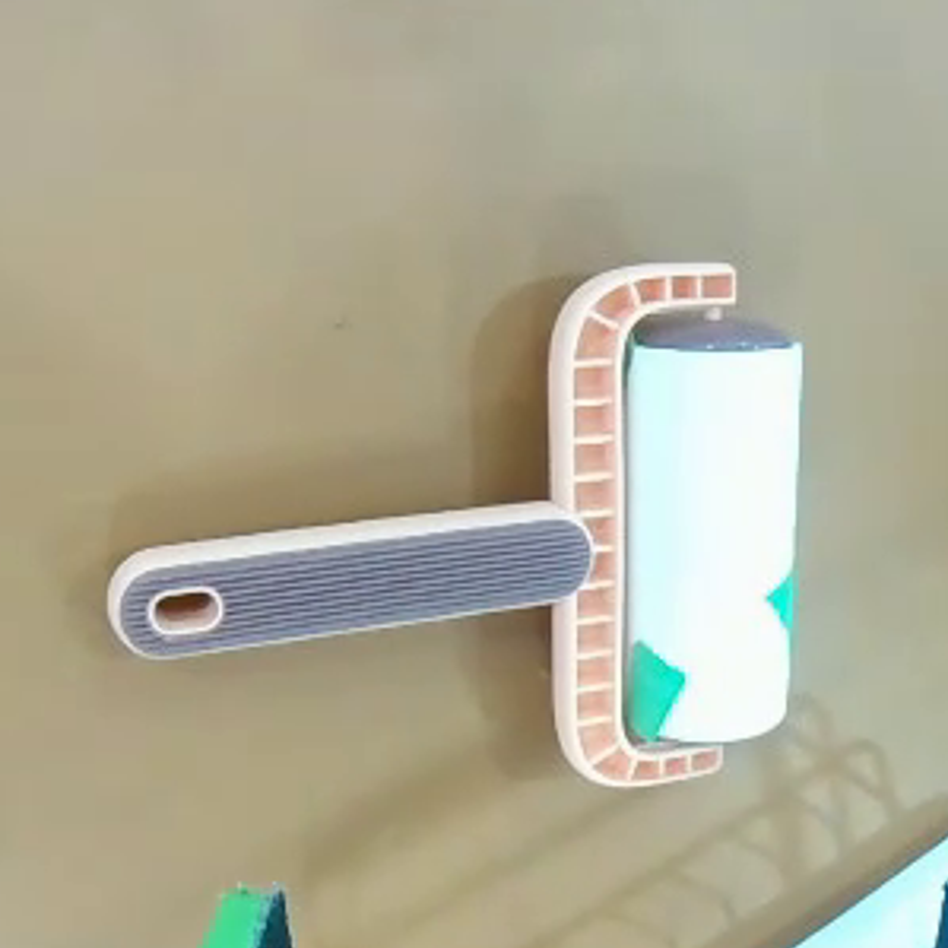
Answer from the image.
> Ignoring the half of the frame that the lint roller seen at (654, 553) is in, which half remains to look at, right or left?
left
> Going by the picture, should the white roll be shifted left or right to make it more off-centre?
right
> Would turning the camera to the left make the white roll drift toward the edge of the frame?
yes
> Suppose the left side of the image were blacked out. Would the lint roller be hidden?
no
